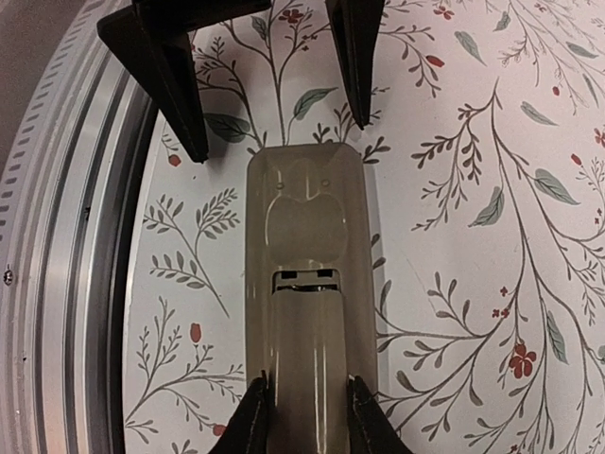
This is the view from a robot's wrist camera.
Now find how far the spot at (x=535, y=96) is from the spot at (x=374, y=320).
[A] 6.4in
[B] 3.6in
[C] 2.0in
[A] 6.4in
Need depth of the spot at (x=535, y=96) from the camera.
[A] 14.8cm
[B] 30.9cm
[A] 14.8cm
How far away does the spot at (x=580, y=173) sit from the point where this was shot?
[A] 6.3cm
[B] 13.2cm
[B] 13.2cm
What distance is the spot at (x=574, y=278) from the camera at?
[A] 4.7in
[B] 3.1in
[A] 4.7in
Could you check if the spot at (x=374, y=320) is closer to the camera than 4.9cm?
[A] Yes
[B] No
[B] No
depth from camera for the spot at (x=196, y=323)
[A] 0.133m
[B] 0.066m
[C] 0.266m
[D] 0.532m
[A] 0.133m
